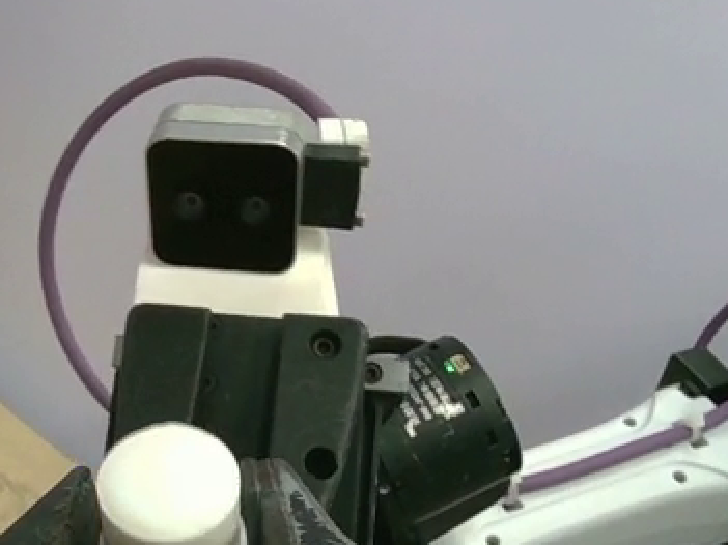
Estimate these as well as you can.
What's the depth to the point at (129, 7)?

It's 28.1 inches away.

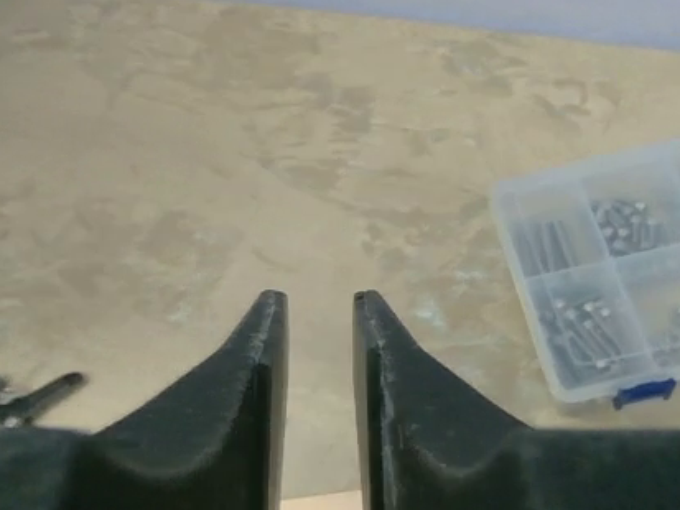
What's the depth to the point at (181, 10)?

It's 24.8 inches away.

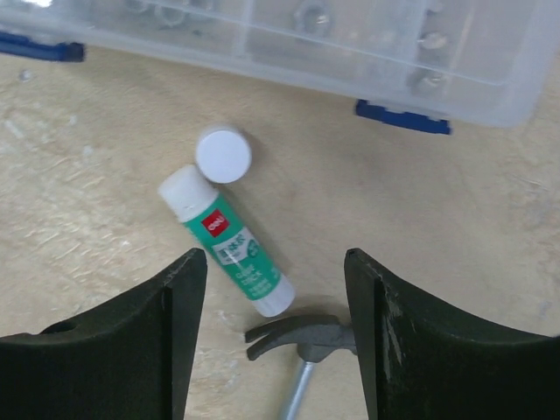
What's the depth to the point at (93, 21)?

It's 3.8 inches away.

